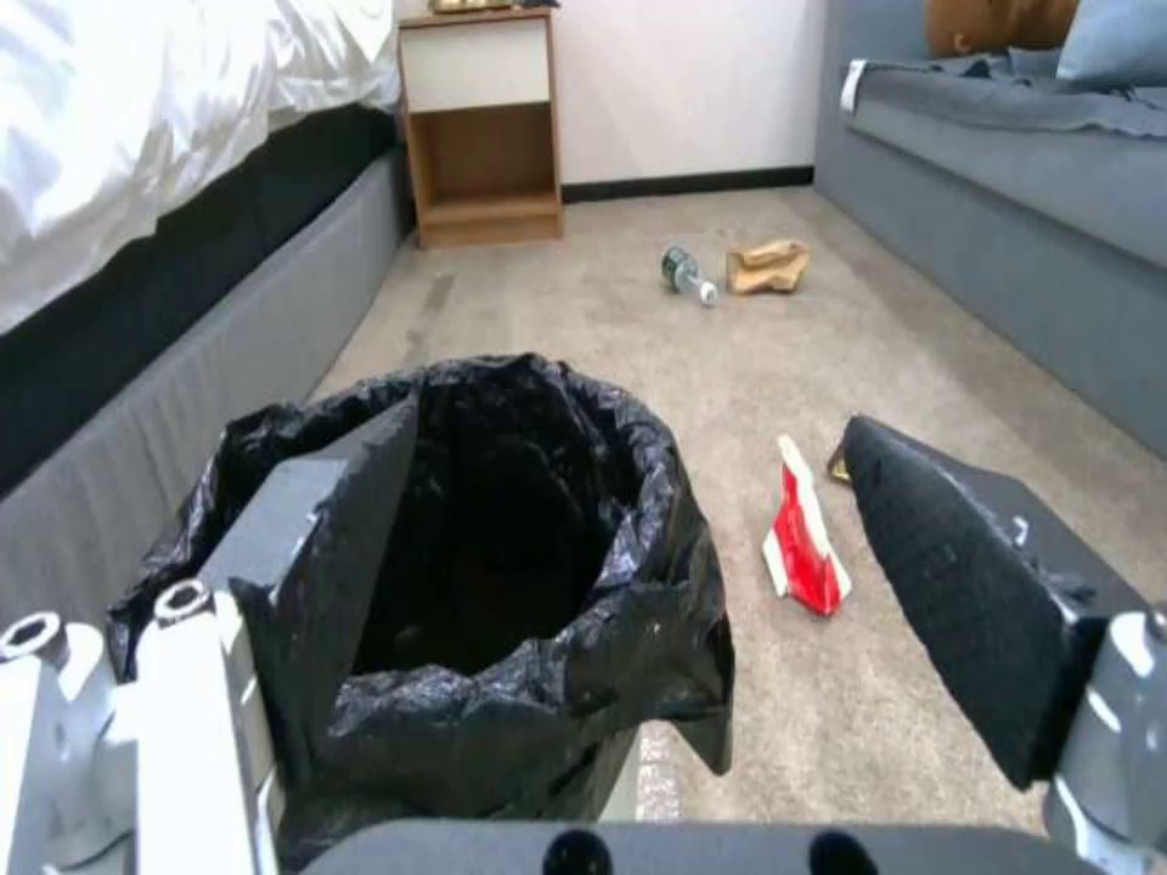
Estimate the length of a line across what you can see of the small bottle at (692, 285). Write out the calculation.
Physical span ≈ 14.7 cm
Endpoints: (665, 252), (709, 306)
Apparent span = √((709 - 665)² + (306 - 252)²) = 70 px
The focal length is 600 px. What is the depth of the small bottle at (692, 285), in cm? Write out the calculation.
Distance = focal length · physical span / apparent span = 600 · 14.7 / 70 = 126.0 cm
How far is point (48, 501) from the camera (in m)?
0.539
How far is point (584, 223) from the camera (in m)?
1.757
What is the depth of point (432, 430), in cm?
41.7
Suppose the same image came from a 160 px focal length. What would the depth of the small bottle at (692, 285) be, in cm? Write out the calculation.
Distance = focal length · physical span / apparent span = 160 · 14.7 / 70 = 33.6 cm
